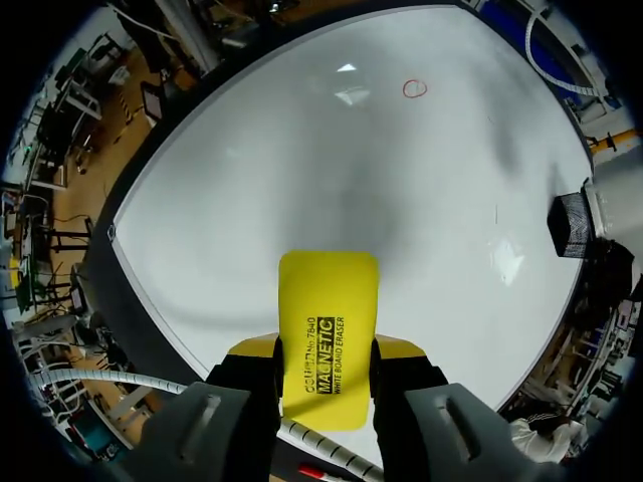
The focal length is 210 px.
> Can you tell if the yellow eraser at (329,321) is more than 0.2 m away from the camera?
No
